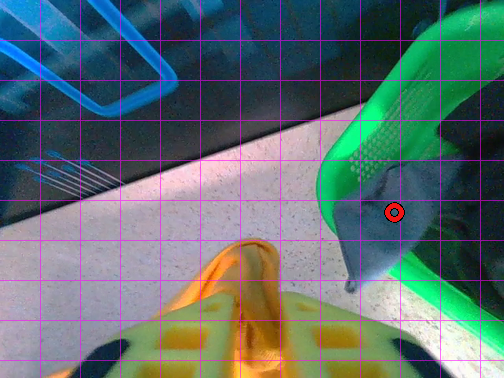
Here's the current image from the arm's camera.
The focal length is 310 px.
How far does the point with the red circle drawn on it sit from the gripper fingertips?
Distance is 0.221 metres.

